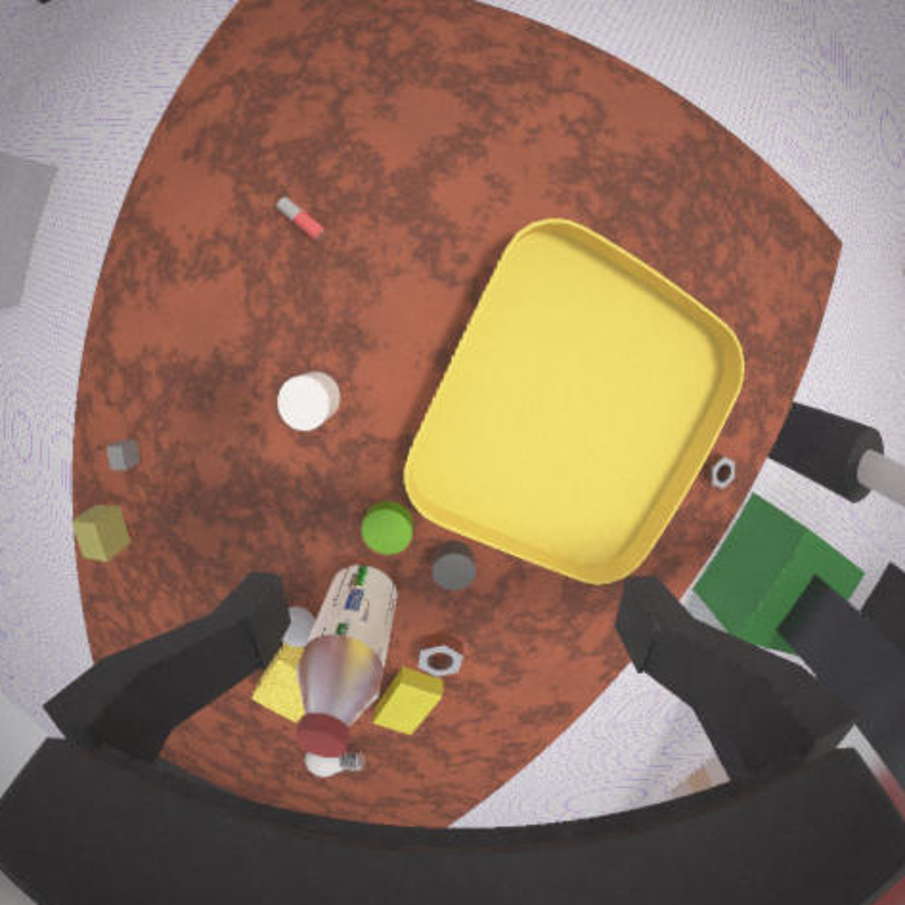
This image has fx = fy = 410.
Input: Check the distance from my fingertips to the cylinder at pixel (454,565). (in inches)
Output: It measures 8.0 in.
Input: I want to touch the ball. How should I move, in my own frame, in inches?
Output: It's 5.3 in to the left, 6.2 in down and 6.7 in forward.
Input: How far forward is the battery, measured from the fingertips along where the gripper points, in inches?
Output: About 7.2 in along the axis.
